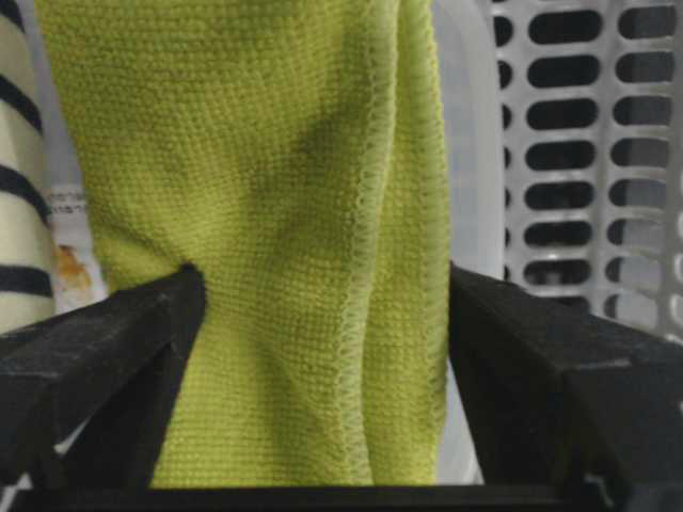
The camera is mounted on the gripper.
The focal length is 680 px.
Need depth of the spot at (427, 121) from the camera.
130 mm
How far apart are the spot at (427, 121) and the spot at (653, 233) in real space, point to point?
119 mm
How much distance lies between the spot at (653, 78) and the spot at (428, 159), point to point?
110 mm
Please compare the spot at (653, 233) and the spot at (428, 159) and say which is nearer to the camera.
the spot at (428, 159)
Tell me how far it is between the spot at (365, 395) and the spot at (422, 132).
54 mm
what depth is the spot at (404, 377) at
145 mm
How much farther from the viewer is the spot at (653, 78) than the spot at (422, 132)?
67 mm
Has the spot at (365, 395) got more than 240 mm of space between it and the camera? Answer yes or no.
no
